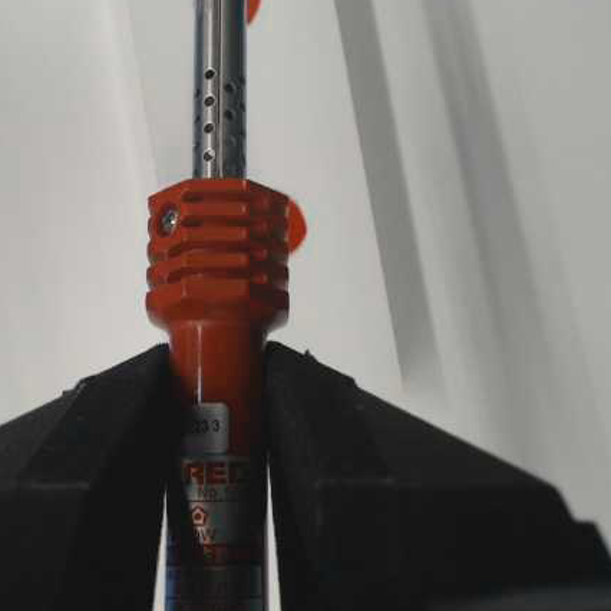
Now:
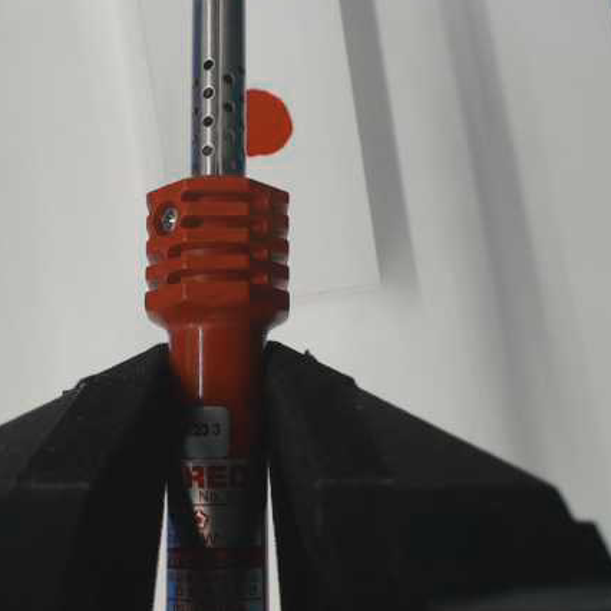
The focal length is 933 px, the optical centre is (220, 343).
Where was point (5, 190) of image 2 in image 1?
[14, 291]
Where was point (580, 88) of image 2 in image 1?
[610, 169]
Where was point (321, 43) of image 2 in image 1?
[335, 135]
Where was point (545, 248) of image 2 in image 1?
[580, 338]
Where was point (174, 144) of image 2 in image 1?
hidden
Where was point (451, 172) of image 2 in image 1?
[476, 261]
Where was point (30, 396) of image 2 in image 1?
hidden
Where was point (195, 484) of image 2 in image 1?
moved
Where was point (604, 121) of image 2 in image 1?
out of view
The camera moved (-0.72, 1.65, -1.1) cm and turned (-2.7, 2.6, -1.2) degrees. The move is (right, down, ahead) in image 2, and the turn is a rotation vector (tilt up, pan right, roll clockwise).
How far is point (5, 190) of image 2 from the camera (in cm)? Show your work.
In image 1: (14, 291)
Lens distortion: small
With the camera's turn undone = (14, 291) rotated by (2.7, -2.6, 1.2) degrees = (-30, 241)
Shift in y = 241 - 190 = 51 px
Pixels from centre = 241 - 343 = -102 px
Depth = (focal length * move down - pixels from centre * move ahead) / shift = (933 * 1.65 - (-102) * (-1.1)) / 51 = (1539.45 - 112.2) / 51 = 1427.25 / 51 = 28.0 cm
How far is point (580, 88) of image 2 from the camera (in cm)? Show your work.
In image 1: (610, 169)
Lens distortion: small
With the camera's turn undone = (610, 169) rotated by (2.7, -2.6, 1.2) degrees = (569, 134)
Shift in y = 134 - 88 = 46 px
Pixels from centre = 134 - 343 = -209 px
Depth = (focal length * move down - pixels from centre * move ahead) / shift = (933 * 1.65 - (-209) * (-1.1)) / 46 = (1539.45 - 229.9) / 46 = 1309.55 / 46 = 28.5 cm
